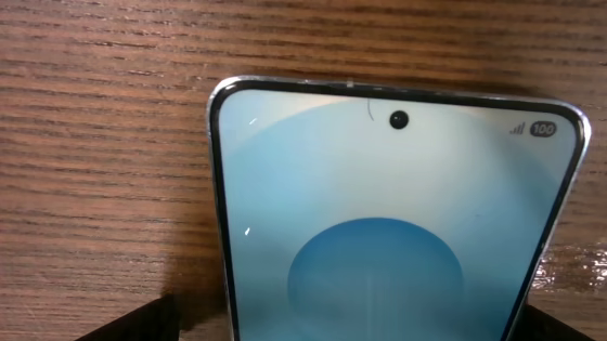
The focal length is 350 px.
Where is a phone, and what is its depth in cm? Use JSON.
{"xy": [391, 187], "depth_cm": 6.9}
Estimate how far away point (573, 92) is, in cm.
7.0
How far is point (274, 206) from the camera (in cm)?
7.2
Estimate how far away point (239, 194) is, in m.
0.071
